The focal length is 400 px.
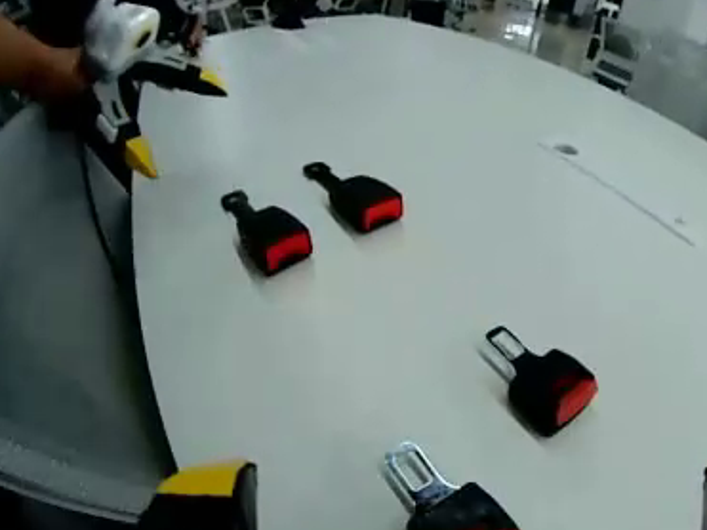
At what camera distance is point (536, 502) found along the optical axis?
203 millimetres

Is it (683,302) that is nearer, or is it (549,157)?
(683,302)

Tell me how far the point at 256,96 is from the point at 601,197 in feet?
2.00

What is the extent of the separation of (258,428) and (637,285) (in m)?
0.39

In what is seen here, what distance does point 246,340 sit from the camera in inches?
11.90

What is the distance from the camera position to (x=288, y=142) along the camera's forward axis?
0.54 meters

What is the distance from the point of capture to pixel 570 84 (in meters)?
0.96

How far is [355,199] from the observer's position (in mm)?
389

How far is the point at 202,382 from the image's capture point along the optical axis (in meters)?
0.27

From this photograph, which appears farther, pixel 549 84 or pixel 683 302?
pixel 549 84

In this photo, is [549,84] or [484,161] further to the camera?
[549,84]

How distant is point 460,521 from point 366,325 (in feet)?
0.55

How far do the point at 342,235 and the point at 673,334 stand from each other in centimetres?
34.6

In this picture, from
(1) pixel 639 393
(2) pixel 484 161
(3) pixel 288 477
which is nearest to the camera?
(3) pixel 288 477

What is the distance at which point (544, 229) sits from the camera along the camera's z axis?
1.347 ft

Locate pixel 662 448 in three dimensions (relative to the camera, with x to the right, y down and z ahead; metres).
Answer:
(0.227, 0.142, 0.216)

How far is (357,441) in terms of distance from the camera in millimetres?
243

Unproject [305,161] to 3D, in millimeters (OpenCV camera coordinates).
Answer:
(-65, -131, 504)

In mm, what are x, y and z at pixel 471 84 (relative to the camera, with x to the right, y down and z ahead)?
(241, -405, 807)

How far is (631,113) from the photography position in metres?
0.85

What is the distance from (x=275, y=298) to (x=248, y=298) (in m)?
0.02

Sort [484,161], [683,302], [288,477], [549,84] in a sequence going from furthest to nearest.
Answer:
[549,84] → [484,161] → [683,302] → [288,477]

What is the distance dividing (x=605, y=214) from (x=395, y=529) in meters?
0.45
